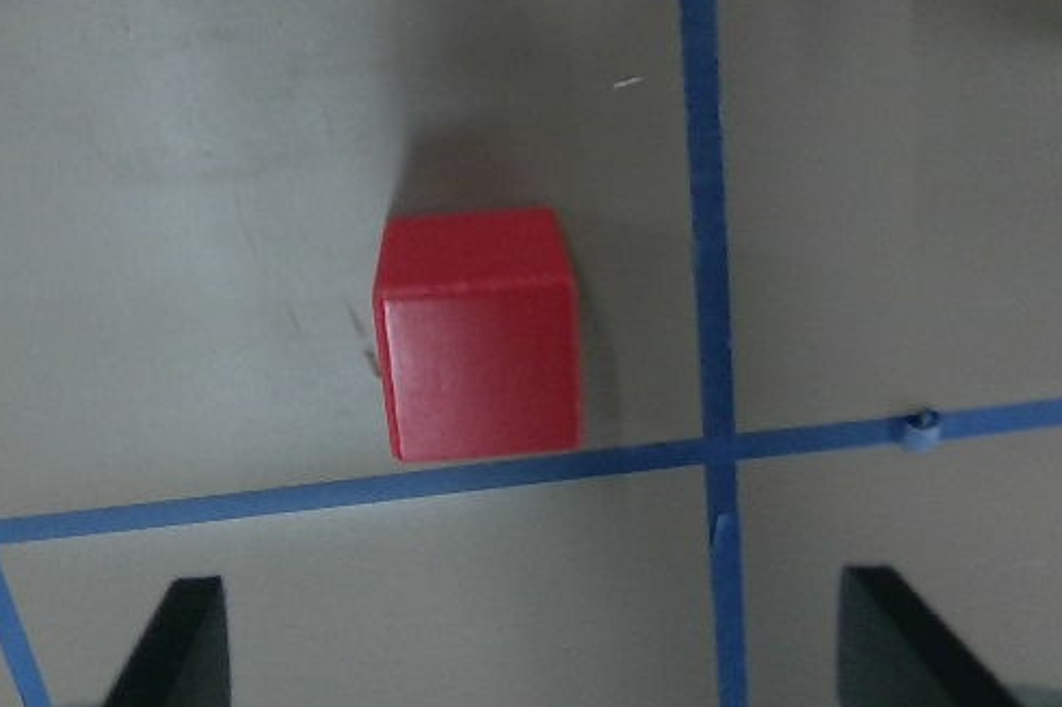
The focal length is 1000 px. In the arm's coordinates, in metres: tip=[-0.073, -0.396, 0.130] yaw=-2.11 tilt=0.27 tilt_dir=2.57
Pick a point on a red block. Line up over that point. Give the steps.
Red block: at (476, 327)
Where the gripper would land: (500, 326)
Error right in the image ≈ -0.006 m
Error up in the image ≈ 0.000 m
Image right, in the arm's axes = (cos(yaw), sin(yaw)) = (cos(-2.11), sin(-2.11)) = (-0.513, -0.858)
Image up, in the arm's axes = (-sin(yaw), cos(yaw)) = (0.858, -0.513)
Move = error right * image right + error up * image up = -0.006 * (-0.513, -0.858) + 0.000 * (0.858, -0.513) = (0.003, 0.005) m
New position = tip + move = (-0.073, -0.396) + (0.003, 0.005) = (-0.070, -0.391) m
Length of the move = sqrt(0.003^2 + 0.005^2) = 0.006 m
Lined up before moving (within 0.02 m)? 0.006 < 0.02, so yes
